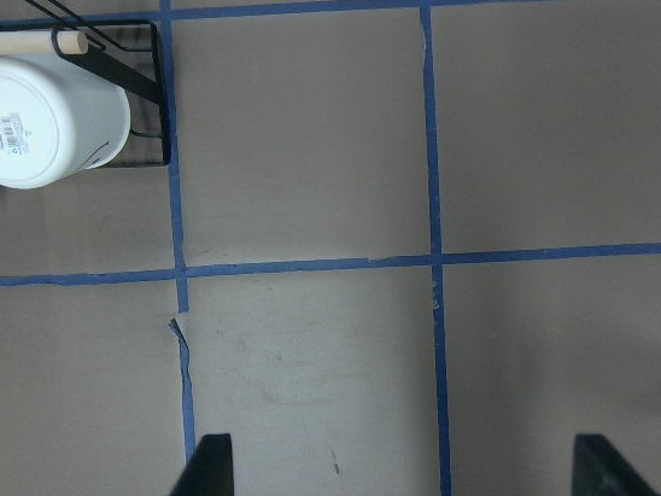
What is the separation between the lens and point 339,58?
1.676ft

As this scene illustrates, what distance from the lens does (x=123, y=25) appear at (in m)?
0.516

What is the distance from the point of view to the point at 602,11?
496 millimetres

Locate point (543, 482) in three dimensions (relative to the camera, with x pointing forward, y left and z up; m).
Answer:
(0.520, -0.201, -0.222)

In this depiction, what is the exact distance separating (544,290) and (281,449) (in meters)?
0.289

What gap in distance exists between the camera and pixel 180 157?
52.4 cm

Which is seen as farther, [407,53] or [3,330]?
[3,330]

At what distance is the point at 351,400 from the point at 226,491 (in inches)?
15.59

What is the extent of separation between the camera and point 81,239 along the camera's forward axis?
0.532 meters

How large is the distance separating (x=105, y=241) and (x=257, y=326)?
162 millimetres

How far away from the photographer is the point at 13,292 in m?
0.538

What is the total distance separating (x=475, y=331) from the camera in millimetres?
517

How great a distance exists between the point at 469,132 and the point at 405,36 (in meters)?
0.105

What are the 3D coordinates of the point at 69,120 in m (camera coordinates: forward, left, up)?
(0.373, 0.171, 0.084)

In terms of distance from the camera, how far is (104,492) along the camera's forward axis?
543 millimetres

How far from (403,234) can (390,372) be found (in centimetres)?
13.0

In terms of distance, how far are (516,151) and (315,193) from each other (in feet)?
0.623

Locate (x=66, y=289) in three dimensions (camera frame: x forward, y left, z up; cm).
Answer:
(53.5, 24.6, -3.8)

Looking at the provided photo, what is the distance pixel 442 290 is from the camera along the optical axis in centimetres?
51.7
